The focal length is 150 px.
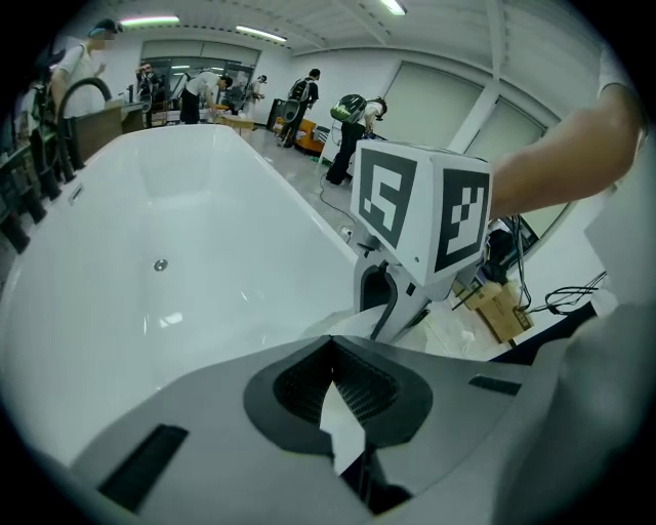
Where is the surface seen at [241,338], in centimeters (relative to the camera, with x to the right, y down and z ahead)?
(-31.0, 27.9, 47.1)

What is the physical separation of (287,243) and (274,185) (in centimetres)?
16.6

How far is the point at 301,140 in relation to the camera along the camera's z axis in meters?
2.631

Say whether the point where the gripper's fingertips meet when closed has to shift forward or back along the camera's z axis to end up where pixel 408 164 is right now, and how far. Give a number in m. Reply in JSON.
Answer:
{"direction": "back", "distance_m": 0.048}

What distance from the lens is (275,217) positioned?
399 mm

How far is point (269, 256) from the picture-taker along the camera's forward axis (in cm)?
45.1

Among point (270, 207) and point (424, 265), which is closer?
point (424, 265)

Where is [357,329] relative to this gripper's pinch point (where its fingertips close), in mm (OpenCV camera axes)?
(22, 21, 47)

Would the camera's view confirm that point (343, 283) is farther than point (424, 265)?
Yes

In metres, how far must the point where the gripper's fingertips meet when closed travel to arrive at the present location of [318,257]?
0.221

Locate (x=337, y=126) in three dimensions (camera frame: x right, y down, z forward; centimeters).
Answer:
(15.0, -236.9, 224.3)

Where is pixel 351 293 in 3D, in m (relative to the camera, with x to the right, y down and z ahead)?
(0.041, 0.063, 0.285)

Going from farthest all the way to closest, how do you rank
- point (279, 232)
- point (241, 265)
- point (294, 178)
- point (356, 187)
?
point (294, 178), point (241, 265), point (279, 232), point (356, 187)

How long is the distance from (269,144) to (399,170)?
376.2 centimetres

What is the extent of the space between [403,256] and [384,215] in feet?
0.089

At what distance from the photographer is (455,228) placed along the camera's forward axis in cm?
6.4

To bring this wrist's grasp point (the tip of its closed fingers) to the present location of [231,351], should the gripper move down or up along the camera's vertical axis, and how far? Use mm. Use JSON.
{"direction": "down", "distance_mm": 263}

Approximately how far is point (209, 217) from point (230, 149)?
1.317 feet

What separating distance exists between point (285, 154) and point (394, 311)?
3.300 metres

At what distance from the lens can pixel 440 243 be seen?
0.065 meters

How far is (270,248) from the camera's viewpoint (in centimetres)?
44.1

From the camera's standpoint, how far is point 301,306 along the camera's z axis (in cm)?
39.3

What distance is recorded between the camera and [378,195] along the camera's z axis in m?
0.089

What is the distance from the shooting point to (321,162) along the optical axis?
2.655 meters

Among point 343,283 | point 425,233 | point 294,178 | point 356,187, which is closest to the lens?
point 425,233

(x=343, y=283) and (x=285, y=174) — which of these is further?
(x=285, y=174)

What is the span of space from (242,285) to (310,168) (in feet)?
8.218
